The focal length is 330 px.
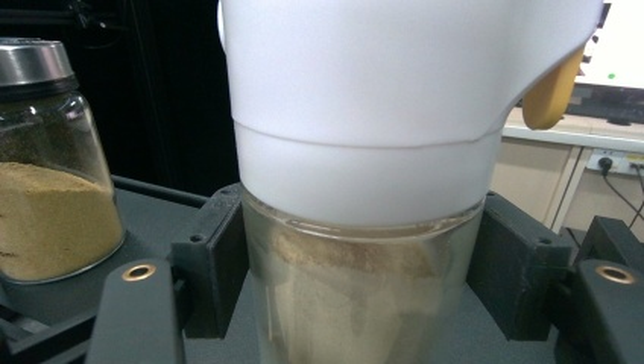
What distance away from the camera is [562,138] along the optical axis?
1.202m

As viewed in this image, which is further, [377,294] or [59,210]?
[59,210]

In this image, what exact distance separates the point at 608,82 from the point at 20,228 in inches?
76.85

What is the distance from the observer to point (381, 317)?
75mm

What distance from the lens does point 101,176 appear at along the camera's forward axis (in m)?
0.239

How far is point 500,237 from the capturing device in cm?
8.4

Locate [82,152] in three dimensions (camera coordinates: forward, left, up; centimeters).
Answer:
(22.6, 16.4, 2.0)

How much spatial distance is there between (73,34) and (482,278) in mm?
1468

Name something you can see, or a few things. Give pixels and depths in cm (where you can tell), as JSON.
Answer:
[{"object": "white-lidded jar", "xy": [365, 228]}, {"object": "silver metal cap", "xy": [37, 64], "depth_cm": 20.3}, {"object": "white plastic lid", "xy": [365, 114]}]

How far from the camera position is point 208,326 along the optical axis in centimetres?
7.9

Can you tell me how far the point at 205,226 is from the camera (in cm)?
8.1

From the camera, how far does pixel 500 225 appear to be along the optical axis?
0.084 meters

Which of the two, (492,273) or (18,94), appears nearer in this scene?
(492,273)

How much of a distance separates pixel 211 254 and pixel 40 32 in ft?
4.670

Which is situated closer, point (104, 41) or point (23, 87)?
point (23, 87)

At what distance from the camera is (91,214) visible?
23.1 centimetres

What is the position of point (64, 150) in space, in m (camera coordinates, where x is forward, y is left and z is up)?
(0.216, 0.169, 0.021)

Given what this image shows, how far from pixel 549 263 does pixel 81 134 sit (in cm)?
26.8
